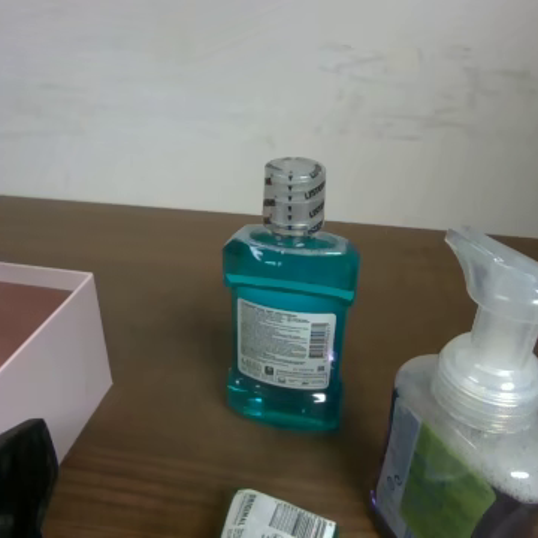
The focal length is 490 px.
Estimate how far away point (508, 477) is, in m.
0.178
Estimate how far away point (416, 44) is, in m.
0.519
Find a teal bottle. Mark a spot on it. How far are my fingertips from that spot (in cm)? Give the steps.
Where the fingertips would meet: pixel (286, 445), depth ≈ 9.5 cm
Teal bottle: pixel (289, 263), depth ≈ 25.7 cm
Ahead = object depth - fingertip depth = 25.7 - 9.5 = 16.2 cm
Right of the fingertips ≈ 0.1 cm
Down from the fingertips ≈ -3.7 cm
Total distance = sqrt(ahead^2 + right^2 + down^2) = sqrt(16.2^2 + 0.1^2 + (-3.7)^2) = 16.6 cm
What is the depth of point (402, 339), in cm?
41.6
